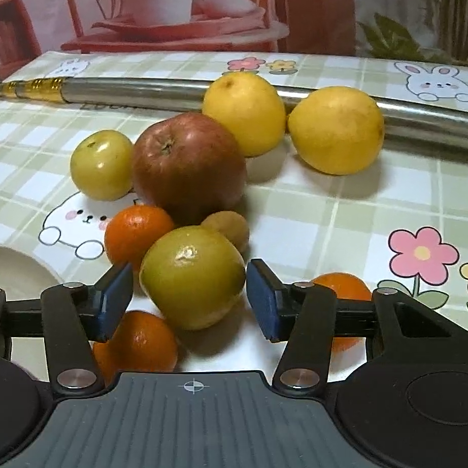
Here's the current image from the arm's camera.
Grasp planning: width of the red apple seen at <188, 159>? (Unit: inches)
2.5 in

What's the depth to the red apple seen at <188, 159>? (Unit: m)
0.196 m

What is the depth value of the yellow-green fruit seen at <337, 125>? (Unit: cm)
20.7 cm

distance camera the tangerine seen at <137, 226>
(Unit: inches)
7.4 in

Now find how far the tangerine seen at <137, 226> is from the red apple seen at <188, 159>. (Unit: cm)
4.3 cm

